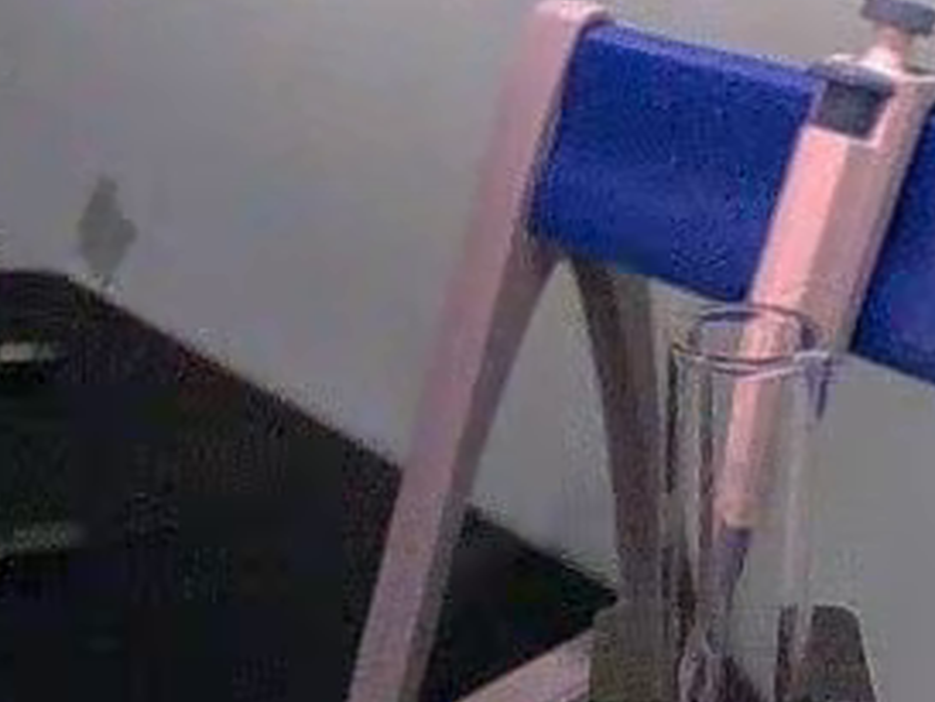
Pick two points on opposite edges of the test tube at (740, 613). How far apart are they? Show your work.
True size: about 1.5 cm
Endpoints: (664, 608), (807, 618)
Size in the image = sqrt((807 - 664)^2 + (618 - 608)^2) = 143 px
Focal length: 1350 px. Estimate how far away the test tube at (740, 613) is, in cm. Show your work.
Depth = focal length * true size / size in the image = 1350 * 1.5 / 143 = 14.2 cm
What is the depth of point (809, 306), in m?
0.327
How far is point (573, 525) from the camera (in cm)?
62.2
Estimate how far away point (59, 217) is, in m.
0.898
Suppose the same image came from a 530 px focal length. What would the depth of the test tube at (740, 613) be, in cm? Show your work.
Depth = focal length * true size / size in the image = 530 * 1.5 / 143 = 5.6 cm
